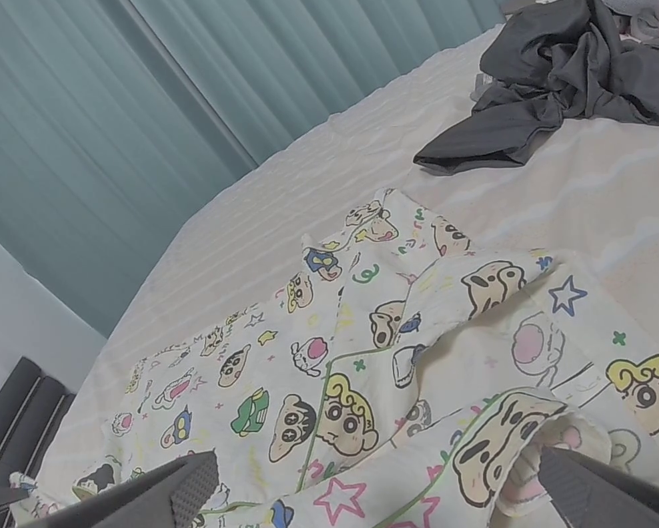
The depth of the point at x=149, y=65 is 132.3 cm.
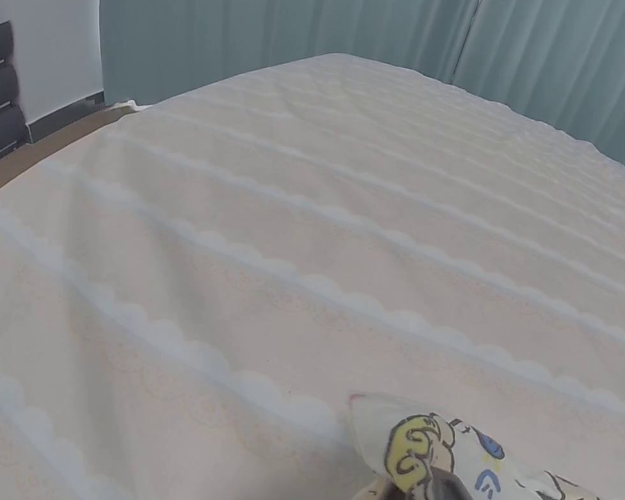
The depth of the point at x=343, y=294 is 20.3 cm.
